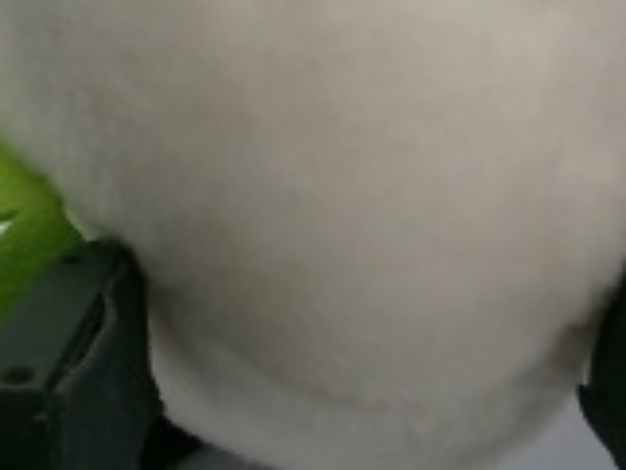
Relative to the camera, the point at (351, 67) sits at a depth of 9cm.
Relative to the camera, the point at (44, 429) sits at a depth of 7cm.
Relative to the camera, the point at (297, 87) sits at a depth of 9cm.
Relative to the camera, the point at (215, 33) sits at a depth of 9cm.
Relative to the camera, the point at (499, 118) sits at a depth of 10cm.
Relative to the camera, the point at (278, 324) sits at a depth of 9cm.
